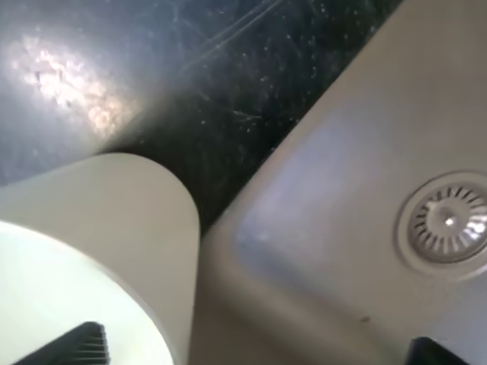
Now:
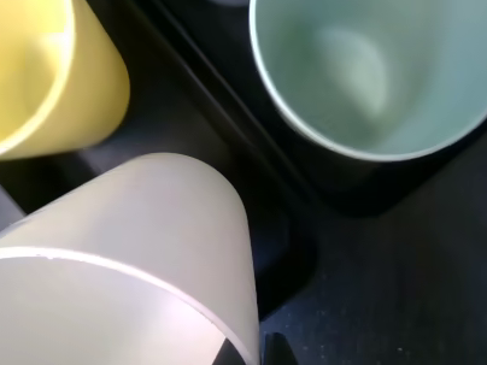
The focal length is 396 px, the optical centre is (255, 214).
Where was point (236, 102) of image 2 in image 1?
out of view
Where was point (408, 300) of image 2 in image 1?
out of view
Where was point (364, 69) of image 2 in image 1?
out of view
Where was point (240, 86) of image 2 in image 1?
out of view
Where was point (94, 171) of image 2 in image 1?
out of view
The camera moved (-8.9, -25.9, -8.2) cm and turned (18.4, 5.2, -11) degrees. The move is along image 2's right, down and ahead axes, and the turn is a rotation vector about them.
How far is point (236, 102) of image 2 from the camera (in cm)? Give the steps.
Match in image 1: out of view, so can't triangulate
Estimated depth ≈ 18.5 cm
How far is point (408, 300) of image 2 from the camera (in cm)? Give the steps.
Match in image 1: out of view, so can't triangulate
Estimated depth ≈ 19.7 cm
